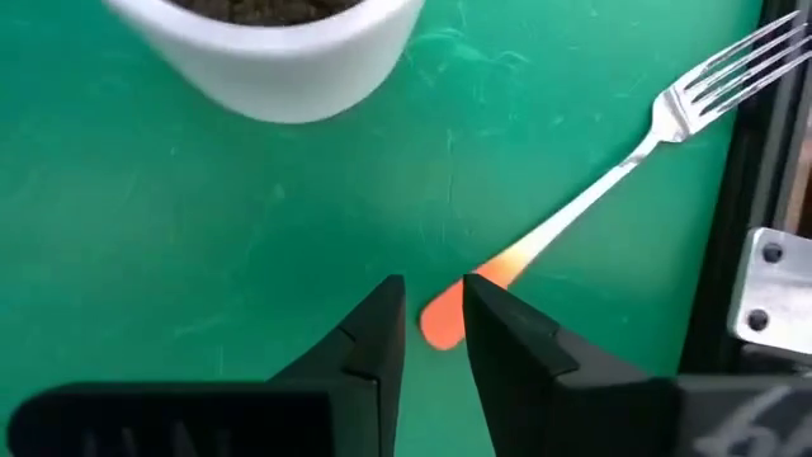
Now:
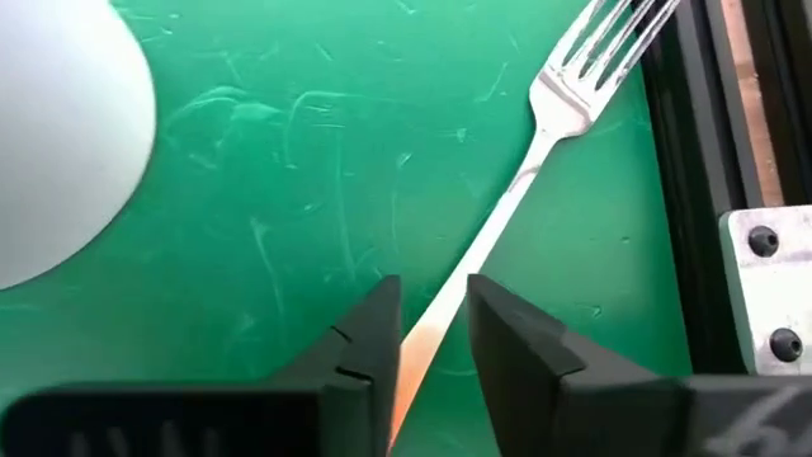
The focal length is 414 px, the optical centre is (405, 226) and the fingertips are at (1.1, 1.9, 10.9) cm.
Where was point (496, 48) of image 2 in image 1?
[644, 61]
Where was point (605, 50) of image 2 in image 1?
[718, 88]
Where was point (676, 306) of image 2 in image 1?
[693, 282]
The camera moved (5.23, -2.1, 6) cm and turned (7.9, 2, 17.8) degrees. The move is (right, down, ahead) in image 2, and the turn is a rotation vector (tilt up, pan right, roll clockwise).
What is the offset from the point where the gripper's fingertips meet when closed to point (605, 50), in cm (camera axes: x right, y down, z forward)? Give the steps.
Match in image 1: (718, 88)
Lens distortion: too large to triangulate
Depth by eye ≈ 15.2 cm
Right of the camera ≈ 7.5 cm
Down from the camera ≈ -6.5 cm
Offset = (right, down, depth) - fingertips = (7.5, -6.5, 15.2) - (1.1, 1.9, 10.9) = (6.4, -8.4, 4.3) cm
Between the fingers? no
